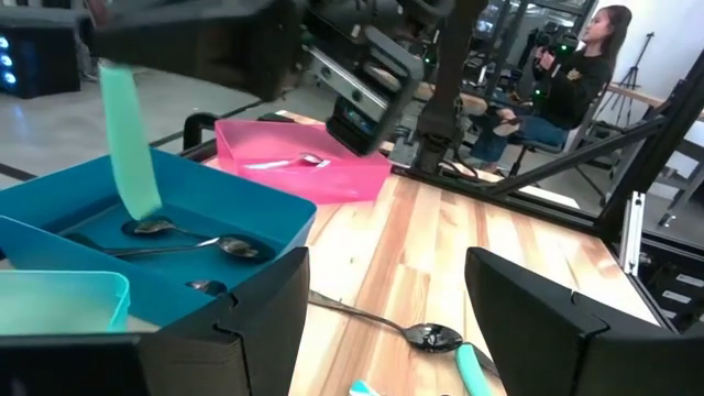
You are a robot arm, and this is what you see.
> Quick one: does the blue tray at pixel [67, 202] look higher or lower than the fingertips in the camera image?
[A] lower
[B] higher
B
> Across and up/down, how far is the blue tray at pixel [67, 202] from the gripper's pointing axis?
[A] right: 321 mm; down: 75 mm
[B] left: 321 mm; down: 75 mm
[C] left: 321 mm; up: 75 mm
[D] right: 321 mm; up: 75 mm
B
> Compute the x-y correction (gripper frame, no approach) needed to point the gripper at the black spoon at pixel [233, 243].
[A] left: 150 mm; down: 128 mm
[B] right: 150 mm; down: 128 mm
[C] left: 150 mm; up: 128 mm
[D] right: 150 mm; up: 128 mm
A
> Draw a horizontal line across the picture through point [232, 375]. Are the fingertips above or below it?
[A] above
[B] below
A
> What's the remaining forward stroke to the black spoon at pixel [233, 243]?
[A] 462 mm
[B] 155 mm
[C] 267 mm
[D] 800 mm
C
